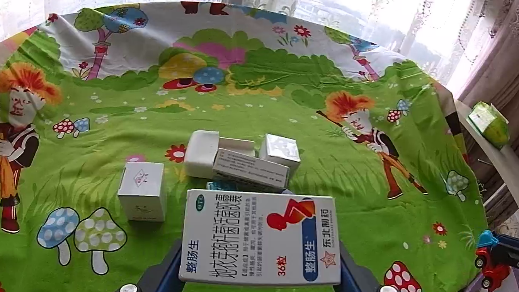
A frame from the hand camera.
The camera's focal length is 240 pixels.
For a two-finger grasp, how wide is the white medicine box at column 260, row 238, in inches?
I'd put it at 1.5 inches.
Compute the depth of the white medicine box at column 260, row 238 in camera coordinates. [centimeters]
It's 9.3 centimeters away.
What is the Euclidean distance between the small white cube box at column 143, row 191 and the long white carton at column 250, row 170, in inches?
Just about 4.0 inches.
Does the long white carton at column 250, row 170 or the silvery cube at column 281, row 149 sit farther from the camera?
The silvery cube is further away.
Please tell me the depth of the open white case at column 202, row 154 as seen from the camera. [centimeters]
Maybe 25.8 centimeters.
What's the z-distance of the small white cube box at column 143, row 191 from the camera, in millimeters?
Close to 189 millimeters.
